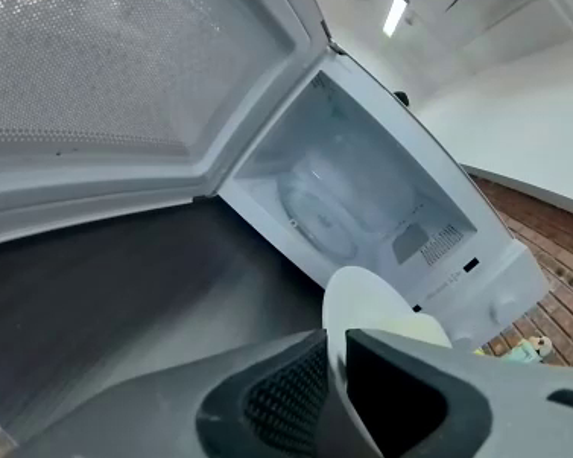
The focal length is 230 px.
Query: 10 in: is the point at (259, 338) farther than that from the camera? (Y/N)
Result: N.
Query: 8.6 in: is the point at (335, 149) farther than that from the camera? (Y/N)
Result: Y.
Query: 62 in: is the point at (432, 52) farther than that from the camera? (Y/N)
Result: Y.
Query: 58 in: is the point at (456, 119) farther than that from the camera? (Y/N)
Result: Y.
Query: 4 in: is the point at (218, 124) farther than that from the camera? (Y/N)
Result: Y.
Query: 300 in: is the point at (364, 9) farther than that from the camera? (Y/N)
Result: N.
